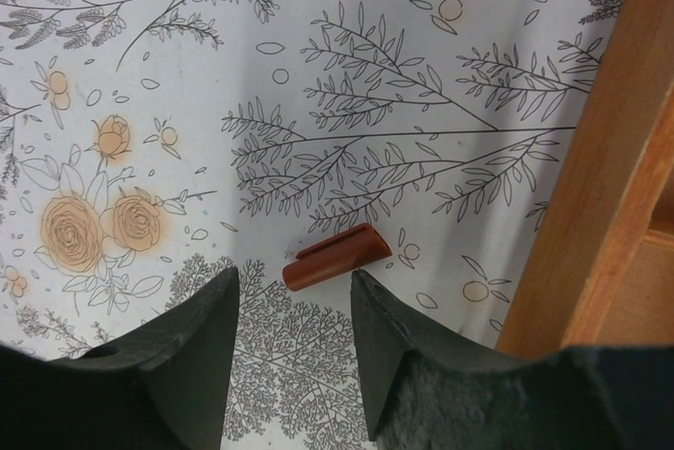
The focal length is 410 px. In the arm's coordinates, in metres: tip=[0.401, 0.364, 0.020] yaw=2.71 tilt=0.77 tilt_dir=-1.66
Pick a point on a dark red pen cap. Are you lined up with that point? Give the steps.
Dark red pen cap: at (336, 257)
Spot straight below the gripper: (300, 271)
Offset right in the image ~ 0.014 m
Offset up in the image ~ 0.006 m
Image right, in the arm's axes = (cos(yaw), sin(yaw)) = (cos(2.71), sin(2.71)) = (-0.908, 0.418)
Image up, in the arm's axes = (-sin(yaw), cos(yaw)) = (-0.418, -0.908)
Move = offset right * image right + offset up * image up = 0.014 * (-0.908, 0.418) + 0.006 * (-0.418, -0.908) = (-0.015, 0.000) m
Goal = tip + move = (0.401, 0.364) + (-0.015, 0.000) = (0.386, 0.364) m
Distance to move = sqrt((-0.015)**2 + 0.000**2) = 0.015 m
Lined up (within 0.02 m)? 0.015 < 0.02, so yes
